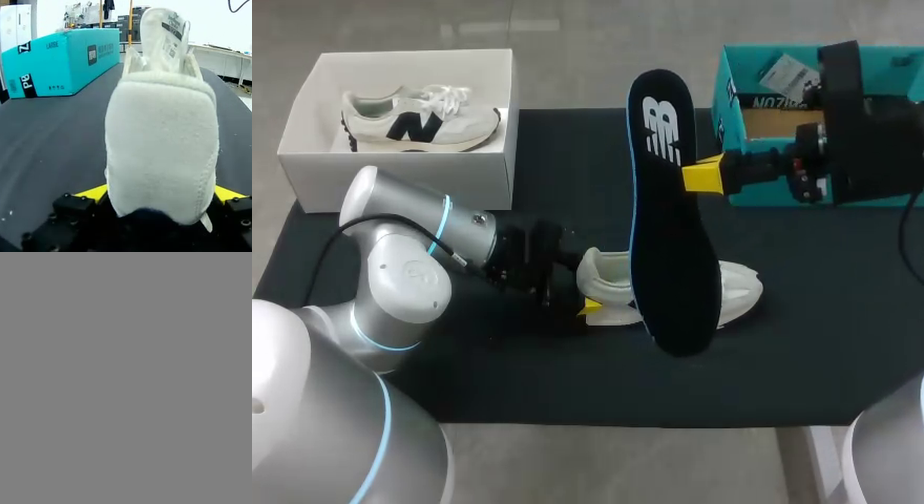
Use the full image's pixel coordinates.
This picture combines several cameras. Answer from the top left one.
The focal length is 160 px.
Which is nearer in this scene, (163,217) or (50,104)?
(163,217)

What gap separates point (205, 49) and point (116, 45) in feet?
7.335

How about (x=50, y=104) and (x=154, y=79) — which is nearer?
(x=154, y=79)

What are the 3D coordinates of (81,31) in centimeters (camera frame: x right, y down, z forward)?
(-12.4, -23.3, 34.0)

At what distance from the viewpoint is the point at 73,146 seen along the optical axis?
21.4 cm

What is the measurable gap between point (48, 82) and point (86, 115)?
179 mm

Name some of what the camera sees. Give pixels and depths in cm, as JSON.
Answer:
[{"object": "teal shoebox", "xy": [60, 57], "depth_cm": 32.2}]

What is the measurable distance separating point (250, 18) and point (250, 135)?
3420 mm

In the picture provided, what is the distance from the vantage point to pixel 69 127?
10.06 inches

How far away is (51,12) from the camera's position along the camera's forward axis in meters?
2.657

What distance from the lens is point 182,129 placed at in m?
0.051

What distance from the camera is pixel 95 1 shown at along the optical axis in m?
2.510

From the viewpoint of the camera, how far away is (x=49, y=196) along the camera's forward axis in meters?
0.146

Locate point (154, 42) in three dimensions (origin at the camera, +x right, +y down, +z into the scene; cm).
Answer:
(1.7, -5.5, 9.4)

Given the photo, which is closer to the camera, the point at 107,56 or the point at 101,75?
the point at 101,75

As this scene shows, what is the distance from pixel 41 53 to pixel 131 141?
0.385m

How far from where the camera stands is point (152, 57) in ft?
0.310

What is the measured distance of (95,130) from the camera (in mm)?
242
